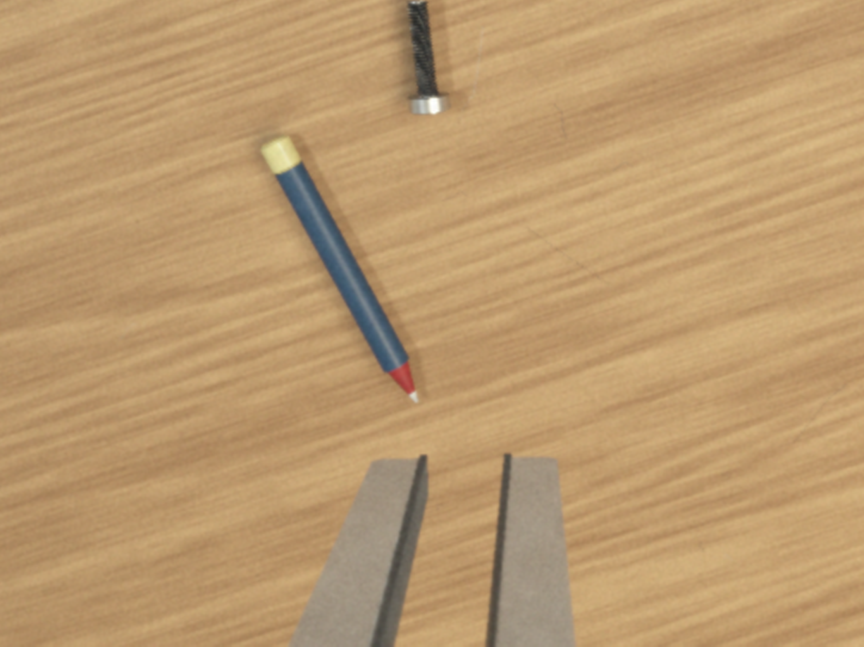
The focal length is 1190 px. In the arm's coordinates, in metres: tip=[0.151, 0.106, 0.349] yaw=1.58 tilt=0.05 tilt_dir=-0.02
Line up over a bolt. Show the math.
Bolt: at (424, 64)
Spot straight below the gripper: (528, 56)
Offset right in the image ≈ -0.036 m
Offset up in the image ≈ -0.001 m
Image right, in the arm's axes = (cos(yaw), sin(yaw)) = (cos(1.58), sin(1.58)) = (-0.009, 1.000)
Image up, in the arm's axes = (-sin(yaw), cos(yaw)) = (-1.000, -0.009)
Move = offset right × image right + offset up × image up = -0.036 × (-0.009, 1.000) + (-0.001) × (-1.000, -0.009) = (0.001, -0.036) m
New position = tip + move = (0.151, 0.106) + (0.001, -0.036) = (0.152, 0.070) m
Distance to move = √(0.001² + (-0.036)²) = 0.036 m
Lined up to begin with (within 0.02 m)? 0.036 ≥ 0.02, so no
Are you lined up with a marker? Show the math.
Marker: at (339, 260)
Spot straight below the gripper: (528, 56)
Offset right in the image ≈ -0.070 m
Offset up in the image ≈ -0.073 m
Image right, in the arm's axes = (cos(yaw), sin(yaw)) = (cos(1.58), sin(1.58)) = (-0.009, 1.000)
Image up, in the arm's axes = (-sin(yaw), cos(yaw)) = (-1.000, -0.009)
Move = offset right × image right + offset up × image up = -0.070 × (-0.009, 1.000) + (-0.073) × (-1.000, -0.009) = (0.074, -0.069) m
New position = tip + move = (0.151, 0.106) + (0.074, -0.069) = (0.225, 0.037) m
Distance to move = √(0.074² + (-0.069)²) = 0.101 m
Lined up (within 0.02 m)? 0.101 ≥ 0.02, so no
